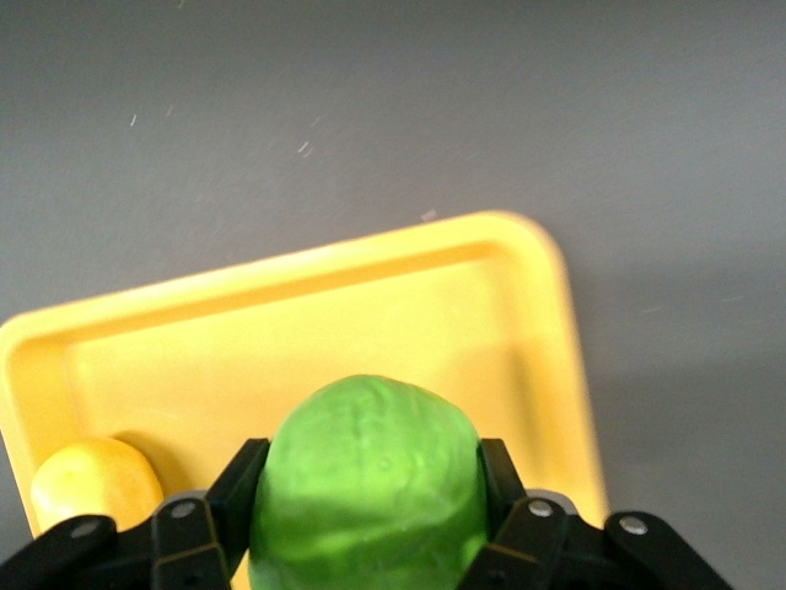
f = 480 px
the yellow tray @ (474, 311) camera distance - 10.7in
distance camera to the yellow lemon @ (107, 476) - 10.4in
